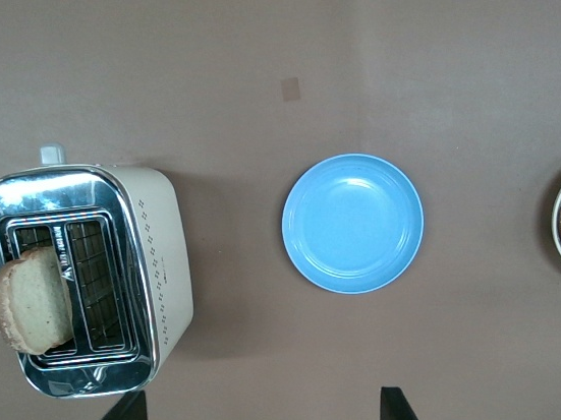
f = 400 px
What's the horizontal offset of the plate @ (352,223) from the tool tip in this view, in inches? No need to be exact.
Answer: Probably 4 in to the right.
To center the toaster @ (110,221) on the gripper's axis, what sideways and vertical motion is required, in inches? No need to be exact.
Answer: You'd move 7 in to the left and 3 in up.
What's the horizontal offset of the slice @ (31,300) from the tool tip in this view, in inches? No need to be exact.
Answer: Probably 10 in to the left.
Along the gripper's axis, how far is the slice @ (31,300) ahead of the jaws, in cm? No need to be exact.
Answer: Approximately 22 cm.
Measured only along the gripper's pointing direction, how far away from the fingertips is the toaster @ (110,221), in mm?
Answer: Roughly 233 mm ahead of the tips.
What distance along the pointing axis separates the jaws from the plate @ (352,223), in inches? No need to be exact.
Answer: It's 16 in.
